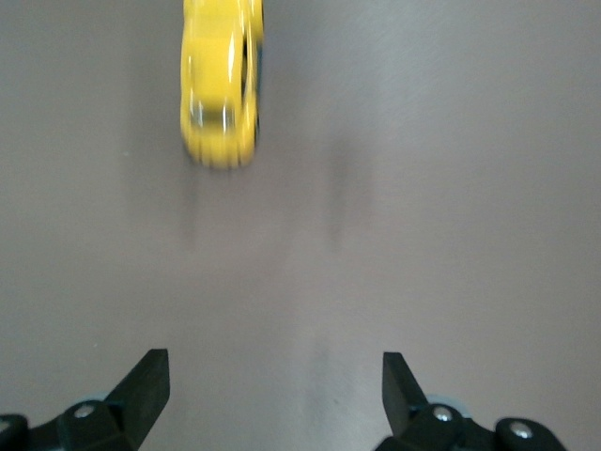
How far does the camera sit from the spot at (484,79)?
23.2 centimeters
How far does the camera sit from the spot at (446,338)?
24.2 centimeters
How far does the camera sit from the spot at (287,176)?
23.8 centimeters
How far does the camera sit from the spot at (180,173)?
23.9 centimeters
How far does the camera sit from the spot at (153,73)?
23.6 centimeters
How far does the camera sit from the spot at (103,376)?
24.8 centimeters
